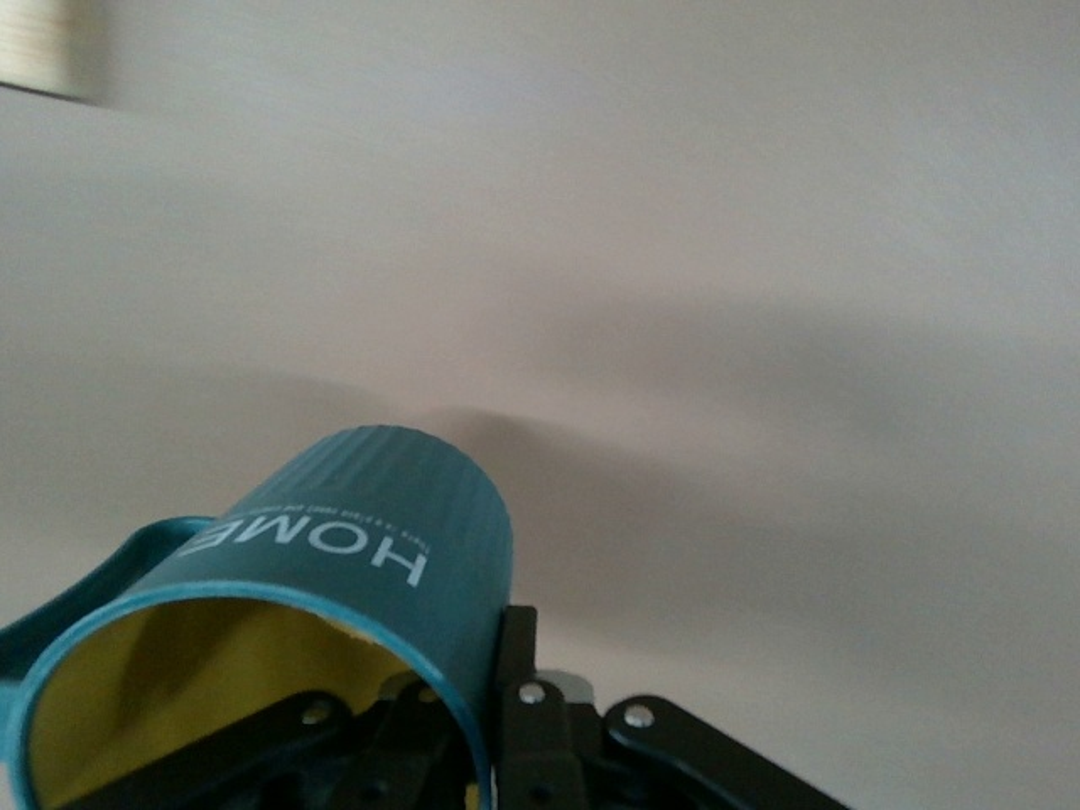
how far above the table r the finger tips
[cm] 10.2
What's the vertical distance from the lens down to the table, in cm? 24.1
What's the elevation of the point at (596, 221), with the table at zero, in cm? 0.0
